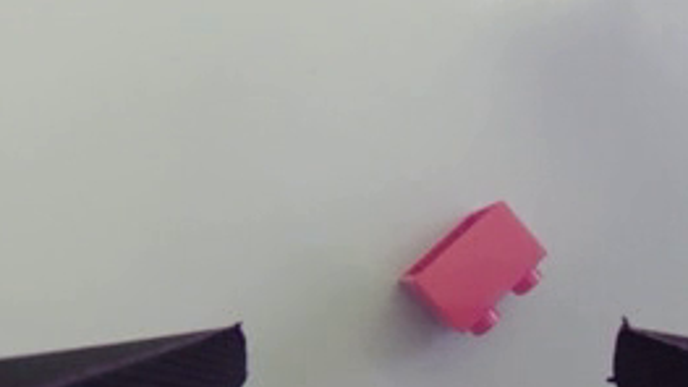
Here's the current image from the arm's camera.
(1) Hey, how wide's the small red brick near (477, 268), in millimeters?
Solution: 22
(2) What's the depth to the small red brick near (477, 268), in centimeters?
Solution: 14.9
